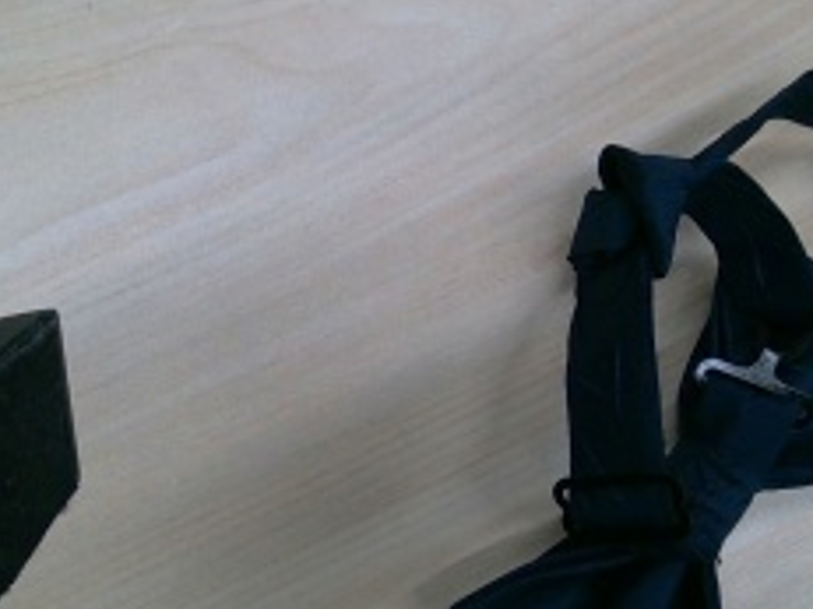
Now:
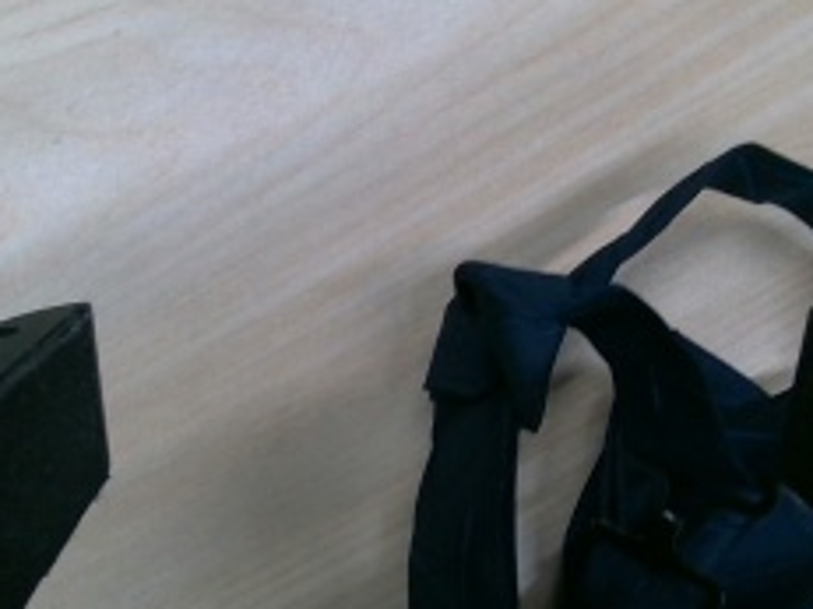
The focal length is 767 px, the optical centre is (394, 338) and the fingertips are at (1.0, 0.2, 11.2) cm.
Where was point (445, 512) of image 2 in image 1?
[594, 341]
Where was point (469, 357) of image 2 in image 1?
[611, 221]
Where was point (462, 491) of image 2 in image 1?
[609, 324]
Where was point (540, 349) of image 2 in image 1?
[672, 208]
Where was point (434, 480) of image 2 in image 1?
[582, 321]
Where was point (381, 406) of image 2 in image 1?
[527, 283]
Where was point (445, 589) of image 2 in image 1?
[600, 388]
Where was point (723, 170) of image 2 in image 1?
[796, 96]
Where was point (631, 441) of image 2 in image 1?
[736, 302]
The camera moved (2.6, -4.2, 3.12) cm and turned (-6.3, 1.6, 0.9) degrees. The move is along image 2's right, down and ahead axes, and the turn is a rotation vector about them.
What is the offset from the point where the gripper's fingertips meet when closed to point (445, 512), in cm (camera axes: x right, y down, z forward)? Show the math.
Same point in image 1: (594, 341)
Lens distortion: small
With the camera's turn undone = (594, 341) rotated by (6.3, -1.6, -0.9) degrees = (572, 254)
Shift in y = 254 − 512 = -258 px
Pixels from centre = 254 − 338 = -84 px
Depth = (focal length × move down − pixels from centre × move ahead) / shift = (767 × (-4.2) − (-84) × 3.12) / (-258) = (-3221.4 − (-262.08)) / (-258) = -2959.32 / (-258) = 11.5 cm
Right of the camera = (x − centre x) × depth / focal length = (445 − 394) × 11.5 / 767 = 0.8 cm
Down from the camera = (y − centre y) × depth / focal length = (512 − 338) × 11.5 / 767 = 2.6 cm
Offset = (right, down, depth) − fingertips = (0.8, 2.6, 11.5) − (1.0, 0.2, 11.2) = (-0.2, 2.4, 0.3) cm
Is that point where the fingertips would close? no
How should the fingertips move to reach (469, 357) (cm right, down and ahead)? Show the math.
Same point in image 1: (611, 221)
Lens distortion: small
With the camera's turn undone = (611, 221) rotated by (6.3, -1.6, -0.9) degrees = (590, 131)
Shift in y = 131 − 357 = -226 px
Pixels from centre = 131 − 338 = -207 px
Depth = (focal length × move down − pixels from centre × move ahead) / shift = (767 × (-4.2) − (-207) × 3.12) / (-226) = (-3221.4 − (-645.84)) / (-226) = -2575.56 / (-226) = 11.4 cm
Right of the camera = (x − centre x) × depth / focal length = (469 − 394) × 11.4 / 767 = 1.1 cm
Down from the camera = (y − centre y) × depth / focal length = (357 − 338) × 11.4 / 767 = 0.3 cm
Offset = (right, down, depth) − fingertips = (1.1, 0.3, 11.4) − (1.0, 0.2, 11.2) = (0.1, 0.1, 0.2) cm
Is that point where the fingertips would close? yes
